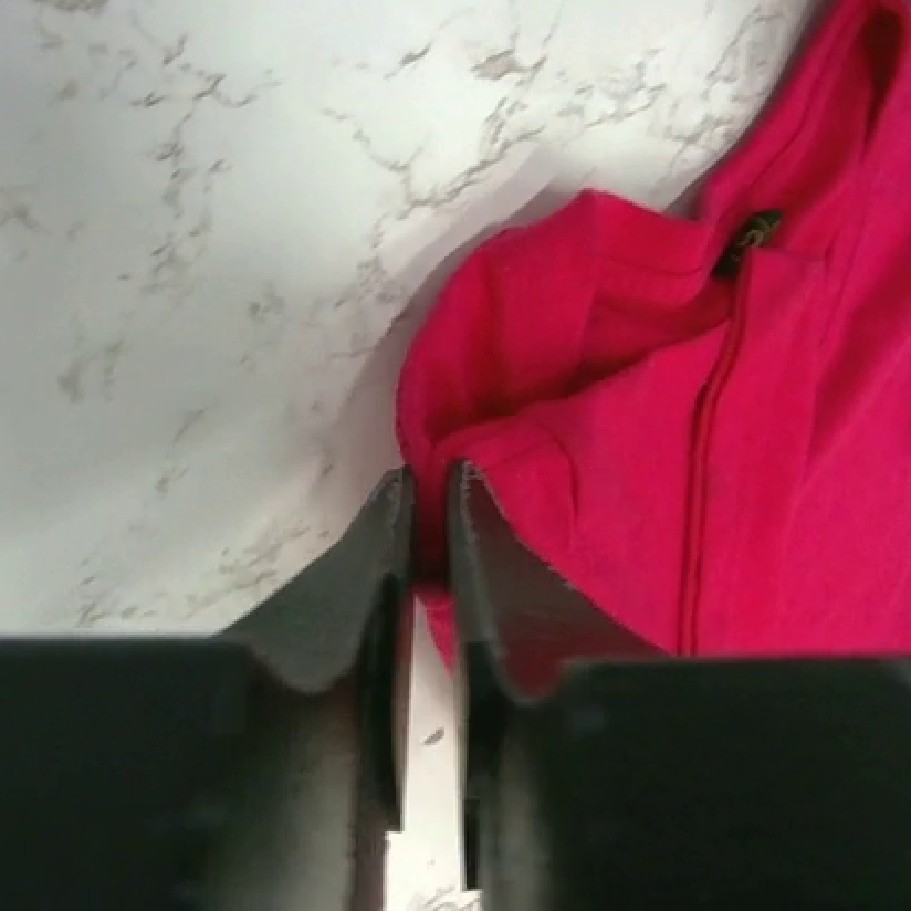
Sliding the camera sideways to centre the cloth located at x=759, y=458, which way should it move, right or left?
right
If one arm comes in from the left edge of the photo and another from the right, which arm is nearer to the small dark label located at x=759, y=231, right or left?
right
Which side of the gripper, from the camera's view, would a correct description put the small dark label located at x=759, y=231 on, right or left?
right
